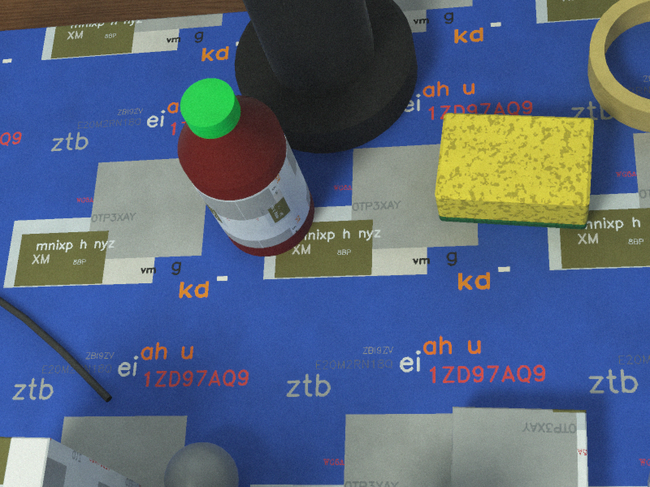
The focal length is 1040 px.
more distant of the spot at (460, 415) / the spot at (405, 6):
spot at (405, 6)
distance from camera to the bottle at (244, 169) (cm):
57.4
the sponge at (515, 170) distance from lens (cm):
62.1
viewer distance to the spot at (174, 449) (cm):
63.1
depth to the spot at (400, 53) (cm):
67.1
